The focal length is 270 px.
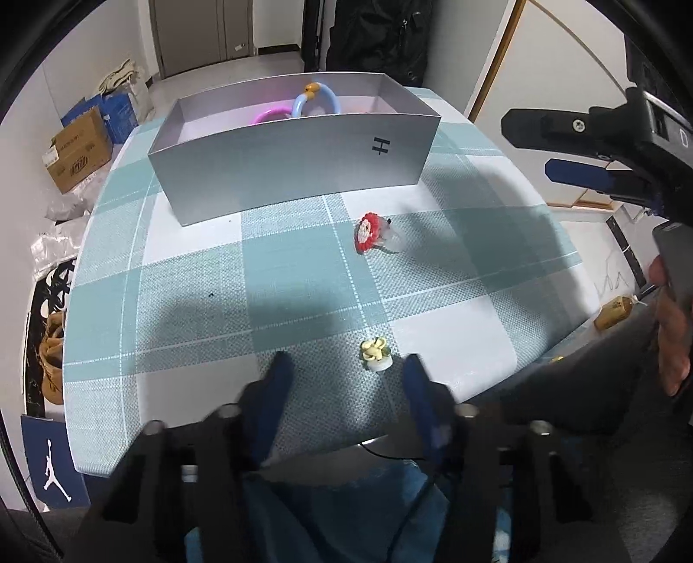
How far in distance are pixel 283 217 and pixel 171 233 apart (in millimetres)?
81

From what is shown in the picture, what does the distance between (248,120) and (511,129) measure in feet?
0.67

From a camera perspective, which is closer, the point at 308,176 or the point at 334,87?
the point at 308,176

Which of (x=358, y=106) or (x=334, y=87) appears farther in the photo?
(x=358, y=106)

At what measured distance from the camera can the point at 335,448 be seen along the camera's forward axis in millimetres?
109

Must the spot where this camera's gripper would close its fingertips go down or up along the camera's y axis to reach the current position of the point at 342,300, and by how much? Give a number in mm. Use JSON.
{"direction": "up", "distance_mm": 32}

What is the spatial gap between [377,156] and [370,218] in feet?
0.16

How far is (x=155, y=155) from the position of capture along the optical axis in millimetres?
103

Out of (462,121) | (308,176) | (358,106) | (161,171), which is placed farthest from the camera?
(462,121)

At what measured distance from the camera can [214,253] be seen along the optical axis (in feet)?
0.49

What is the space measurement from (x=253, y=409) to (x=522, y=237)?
223 millimetres

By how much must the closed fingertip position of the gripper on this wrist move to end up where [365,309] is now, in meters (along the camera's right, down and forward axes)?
(0.011, -0.027, 0.012)

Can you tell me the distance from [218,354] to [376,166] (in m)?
0.15

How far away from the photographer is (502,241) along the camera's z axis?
0.582 feet

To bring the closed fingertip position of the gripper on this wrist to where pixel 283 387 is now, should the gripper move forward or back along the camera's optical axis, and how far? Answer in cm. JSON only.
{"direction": "back", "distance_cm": 2.7}

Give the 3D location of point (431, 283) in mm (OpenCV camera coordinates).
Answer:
(51, -7, 154)

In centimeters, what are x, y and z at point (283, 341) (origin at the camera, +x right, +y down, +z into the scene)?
(-3.1, 2.3, 13.0)

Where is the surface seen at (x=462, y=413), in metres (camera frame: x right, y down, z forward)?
(0.038, 0.039, 0.075)

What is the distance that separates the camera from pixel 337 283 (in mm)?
148

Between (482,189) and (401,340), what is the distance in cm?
16.6

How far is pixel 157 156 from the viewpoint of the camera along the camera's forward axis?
10.4 cm

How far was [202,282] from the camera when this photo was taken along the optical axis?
0.14 m

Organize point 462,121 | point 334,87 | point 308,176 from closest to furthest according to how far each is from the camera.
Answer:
point 308,176
point 334,87
point 462,121

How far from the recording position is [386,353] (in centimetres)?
12.6

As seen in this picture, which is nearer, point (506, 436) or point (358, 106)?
point (506, 436)

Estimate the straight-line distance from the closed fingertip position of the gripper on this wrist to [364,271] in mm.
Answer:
55

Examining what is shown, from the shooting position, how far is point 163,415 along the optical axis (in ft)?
0.34
